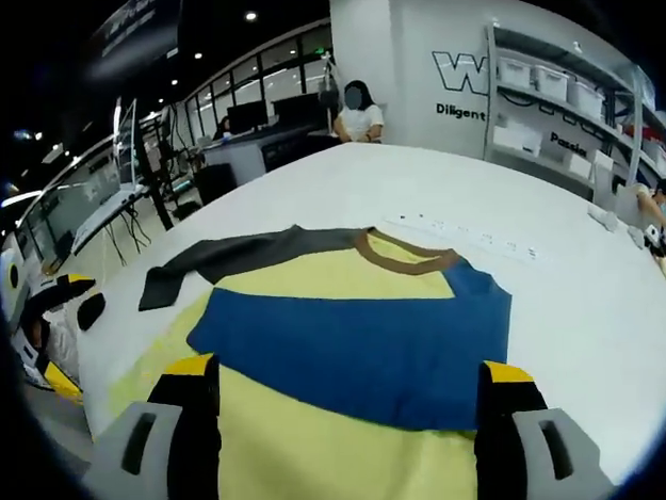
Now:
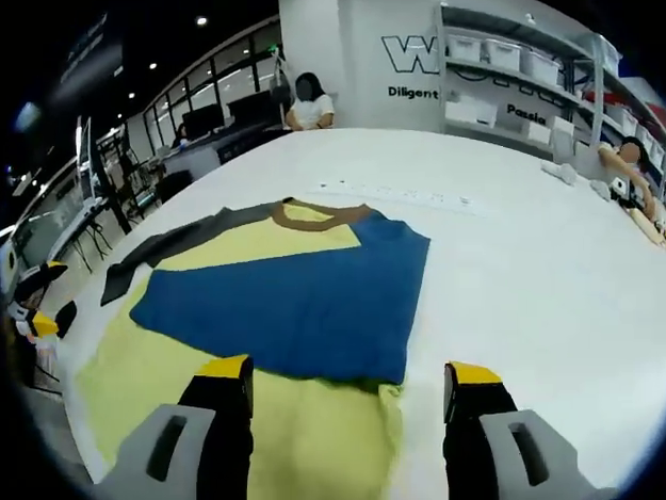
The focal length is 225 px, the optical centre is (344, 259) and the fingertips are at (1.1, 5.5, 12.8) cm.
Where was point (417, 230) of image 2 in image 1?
[500, 285]
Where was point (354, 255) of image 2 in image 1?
[449, 307]
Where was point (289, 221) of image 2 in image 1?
[377, 256]
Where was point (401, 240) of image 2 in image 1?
[489, 295]
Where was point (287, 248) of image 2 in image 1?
[379, 290]
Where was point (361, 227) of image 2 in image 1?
[453, 276]
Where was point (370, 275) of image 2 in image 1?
[467, 331]
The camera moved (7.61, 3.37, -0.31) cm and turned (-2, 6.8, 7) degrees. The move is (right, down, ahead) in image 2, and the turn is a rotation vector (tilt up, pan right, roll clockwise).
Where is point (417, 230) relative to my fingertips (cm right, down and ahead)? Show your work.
Match in image 1: (500, 285)
Lens distortion: too large to triangulate
Depth ≈ 25.3 cm
Right of the camera ≈ 8.5 cm
Down from the camera ≈ -3.3 cm
From the fingertips = (right, down, depth) − fingertips = (8.5, -3.3, 25.3) − (1.1, 5.5, 12.8) = (7.4, -8.8, 12.5) cm
Between the fingers? no
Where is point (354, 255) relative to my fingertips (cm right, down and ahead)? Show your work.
Match in image 1: (449, 307)
Lens distortion: too large to triangulate
Depth ≈ 22.2 cm
Right of the camera = (x − centre x) × depth / focal length = (354 − 344) × 22.2 / 225 = 1.0 cm
Down from the camera = (y − centre y) × depth / focal length = (255 − 259) × 22.2 / 225 = -0.4 cm
From the fingertips = (right, down, depth) − fingertips = (1.0, -0.4, 22.2) − (1.1, 5.5, 12.8) = (-0.1, -5.9, 9.4) cm
Between the fingers? no
